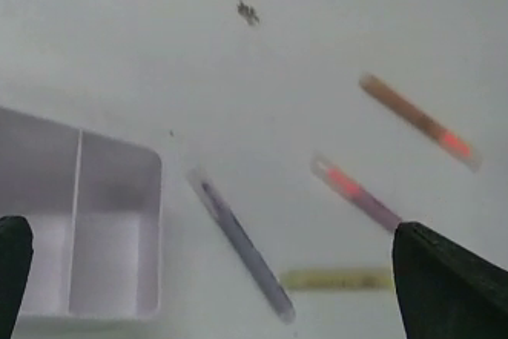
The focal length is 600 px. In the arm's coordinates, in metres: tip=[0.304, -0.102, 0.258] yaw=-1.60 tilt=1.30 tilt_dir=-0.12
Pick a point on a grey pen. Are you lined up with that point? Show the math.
Grey pen: at (203, 187)
Going straight down, the gripper lands at: (107, 326)
Error right in the image: about 0.062 m
Error up in the image: about 0.101 m
Image right, in the arm's axes = (cos(yaw), sin(yaw)) = (cos(-1.60), sin(-1.60)) = (-0.029, -1.000)
Image up, in the arm's axes = (-sin(yaw), cos(yaw)) = (1.000, -0.029)
Move = error right * image right + error up * image up = 0.062 * (-0.029, -1.000) + 0.101 * (1.000, -0.029) = (0.099, -0.065) m
Target = tip + move = (0.304, -0.102) + (0.099, -0.065) = (0.403, -0.167) m
Length of the move = sqrt(0.099^2 + (-0.065)^2) = 0.118 m
Lined up (within 0.02 m)? 0.118 >= 0.02, so no
